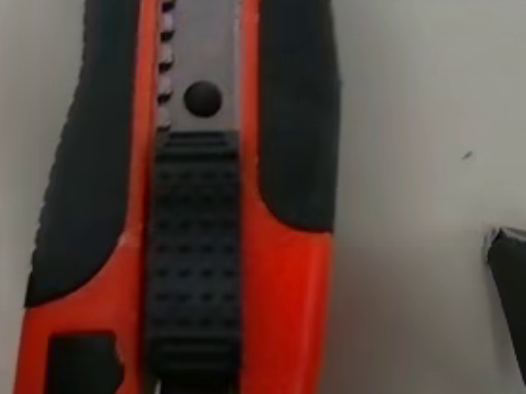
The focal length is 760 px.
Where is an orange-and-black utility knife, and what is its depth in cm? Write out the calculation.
Position in the image: (175, 301)
Opposite edges: (58, 156), (333, 192)
Apparent size = sqrt((333 - 58)**2 + (192 - 156)**2) = 277 px
True size ~ 3.5 cm
Depth = focal length * true size / apparent size = 760 * 3.5 / 277 = 9.6 cm
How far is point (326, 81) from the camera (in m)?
0.099
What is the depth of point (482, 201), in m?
0.108
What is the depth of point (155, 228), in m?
0.093
